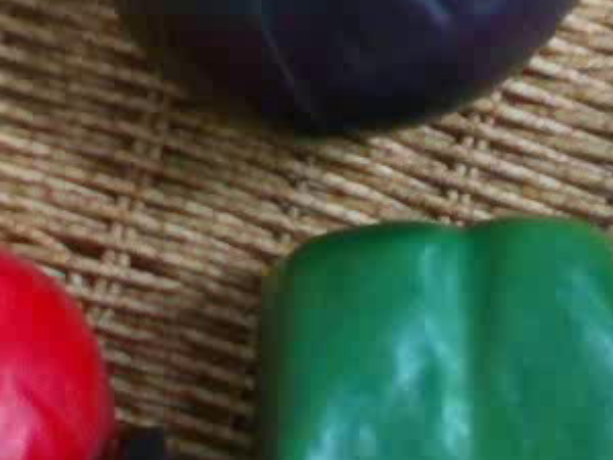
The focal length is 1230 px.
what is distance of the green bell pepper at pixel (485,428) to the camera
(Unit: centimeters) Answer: 17.2cm
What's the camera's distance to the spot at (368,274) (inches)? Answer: 7.1in
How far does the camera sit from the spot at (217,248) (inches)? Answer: 9.1in
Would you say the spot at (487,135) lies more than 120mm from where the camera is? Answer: yes
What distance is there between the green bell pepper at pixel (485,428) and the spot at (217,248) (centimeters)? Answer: 7.7cm
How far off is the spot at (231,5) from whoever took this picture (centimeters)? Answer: 17.9cm
